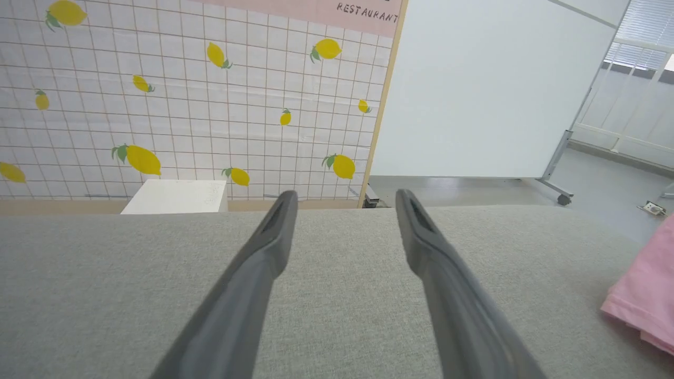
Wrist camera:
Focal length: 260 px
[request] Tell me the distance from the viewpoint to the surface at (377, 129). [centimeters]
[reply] 84 cm from the camera.
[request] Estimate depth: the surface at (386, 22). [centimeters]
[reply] Close to 70 cm.
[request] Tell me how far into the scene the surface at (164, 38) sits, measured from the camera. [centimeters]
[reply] About 59 cm.
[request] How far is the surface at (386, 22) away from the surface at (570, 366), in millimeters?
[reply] 772 mm
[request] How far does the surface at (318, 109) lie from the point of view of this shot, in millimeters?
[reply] Somewhere near 763 mm.
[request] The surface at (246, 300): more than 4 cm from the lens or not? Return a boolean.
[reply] True
